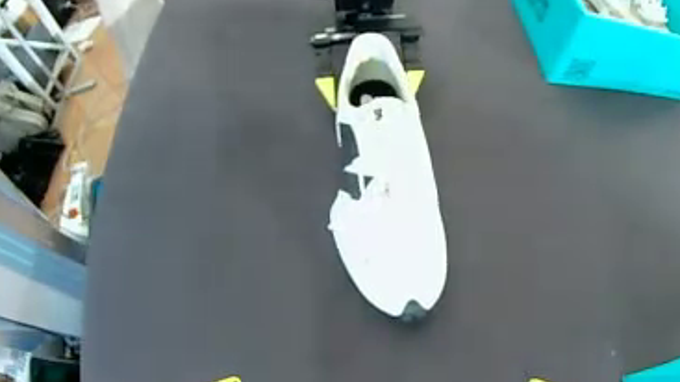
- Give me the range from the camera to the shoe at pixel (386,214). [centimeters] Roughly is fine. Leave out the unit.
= 35
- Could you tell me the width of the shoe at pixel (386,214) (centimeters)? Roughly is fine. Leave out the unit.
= 9
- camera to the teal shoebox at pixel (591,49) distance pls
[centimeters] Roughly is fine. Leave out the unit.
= 42
